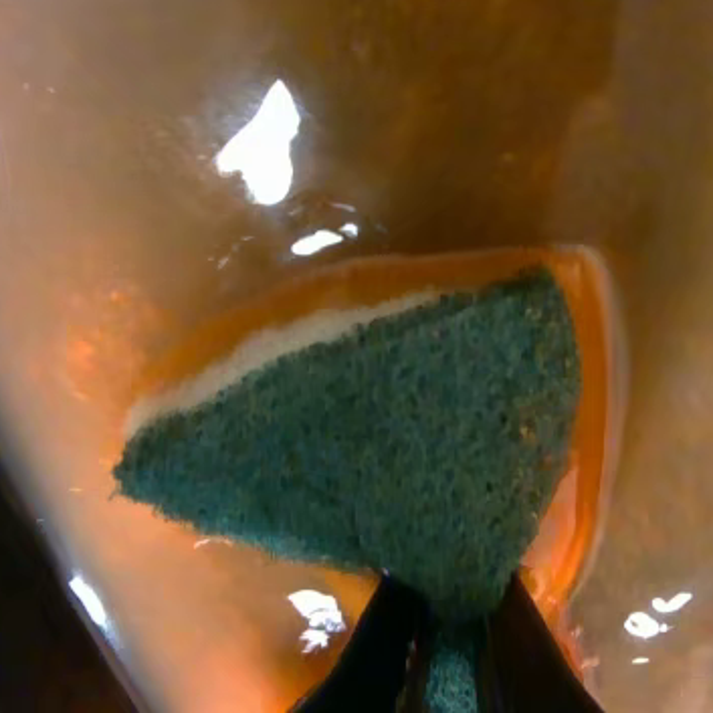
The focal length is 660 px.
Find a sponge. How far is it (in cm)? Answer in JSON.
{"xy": [370, 457], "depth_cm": 7.6}
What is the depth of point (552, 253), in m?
0.073
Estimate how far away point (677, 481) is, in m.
0.088
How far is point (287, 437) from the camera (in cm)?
7.6
